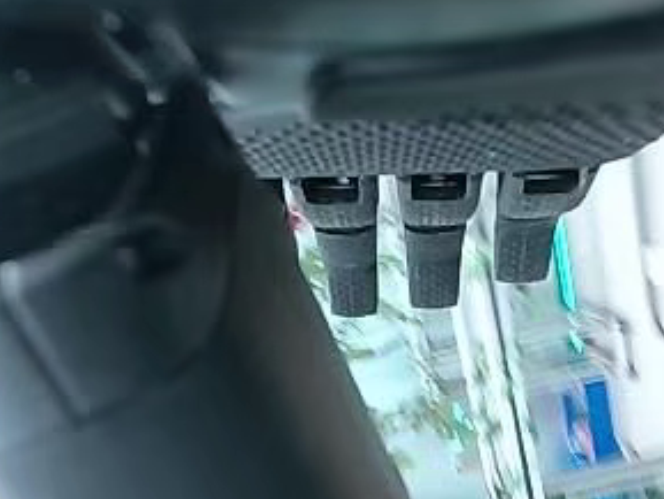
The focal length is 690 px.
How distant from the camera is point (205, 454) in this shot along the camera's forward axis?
0.070 meters

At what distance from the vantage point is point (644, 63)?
0.064 metres

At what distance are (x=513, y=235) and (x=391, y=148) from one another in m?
0.060

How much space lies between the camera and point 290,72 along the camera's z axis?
64mm

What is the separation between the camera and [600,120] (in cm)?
7.6

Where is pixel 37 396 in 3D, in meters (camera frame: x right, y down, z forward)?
(-0.028, 0.014, 0.065)

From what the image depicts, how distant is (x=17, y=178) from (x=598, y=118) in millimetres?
57

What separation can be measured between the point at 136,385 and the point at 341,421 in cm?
2.6

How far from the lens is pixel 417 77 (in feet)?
0.211

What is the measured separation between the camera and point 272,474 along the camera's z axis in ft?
0.241

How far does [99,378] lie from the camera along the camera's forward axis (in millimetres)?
66

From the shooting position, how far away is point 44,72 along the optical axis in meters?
0.064

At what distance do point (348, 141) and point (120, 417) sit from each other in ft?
0.147

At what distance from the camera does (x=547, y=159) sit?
94mm

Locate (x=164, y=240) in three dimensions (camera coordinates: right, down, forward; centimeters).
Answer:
(-1.5, -0.1, 6.6)

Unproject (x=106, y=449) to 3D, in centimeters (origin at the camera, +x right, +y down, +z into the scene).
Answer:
(-2.3, 2.0, 6.8)
